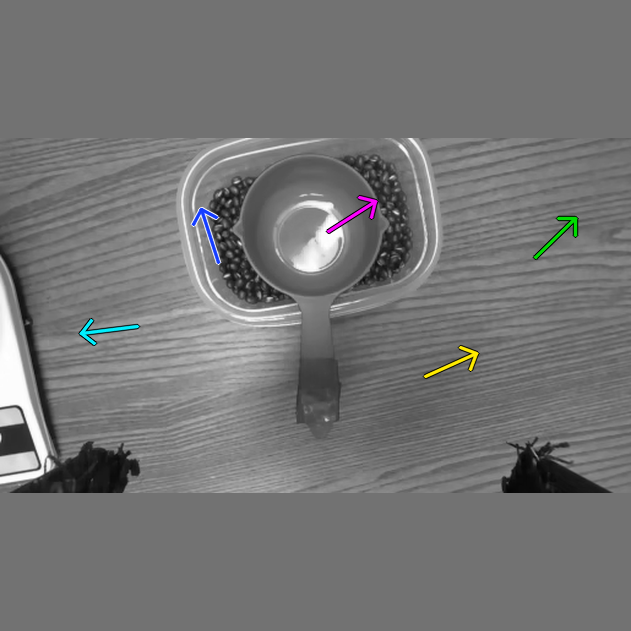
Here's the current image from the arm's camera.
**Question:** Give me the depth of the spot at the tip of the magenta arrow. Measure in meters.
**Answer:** 0.240

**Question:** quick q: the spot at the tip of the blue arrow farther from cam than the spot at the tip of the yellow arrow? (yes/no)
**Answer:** no

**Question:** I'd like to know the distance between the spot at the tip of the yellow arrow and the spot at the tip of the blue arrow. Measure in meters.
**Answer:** 0.237

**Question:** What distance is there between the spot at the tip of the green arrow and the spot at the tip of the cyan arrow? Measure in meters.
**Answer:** 0.406

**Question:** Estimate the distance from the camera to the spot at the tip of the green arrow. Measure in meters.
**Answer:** 0.319

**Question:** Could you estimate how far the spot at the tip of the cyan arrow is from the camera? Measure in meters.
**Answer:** 0.315

